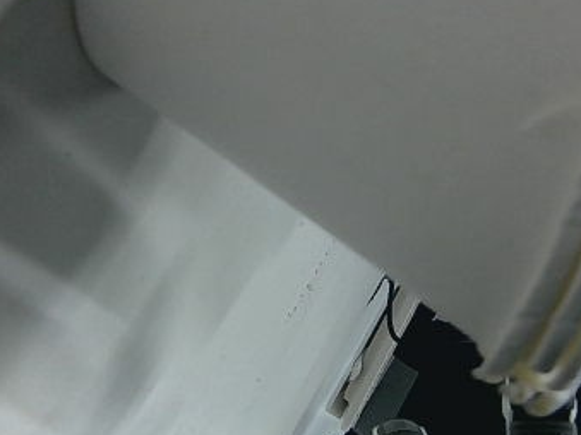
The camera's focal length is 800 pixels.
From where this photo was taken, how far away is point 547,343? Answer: Around 10.7 centimeters
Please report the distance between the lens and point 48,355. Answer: Around 21.8 centimeters
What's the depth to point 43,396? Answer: Around 22.5 centimeters
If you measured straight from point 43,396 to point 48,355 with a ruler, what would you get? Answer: Around 1.5 centimeters
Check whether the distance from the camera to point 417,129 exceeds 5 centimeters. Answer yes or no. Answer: Yes
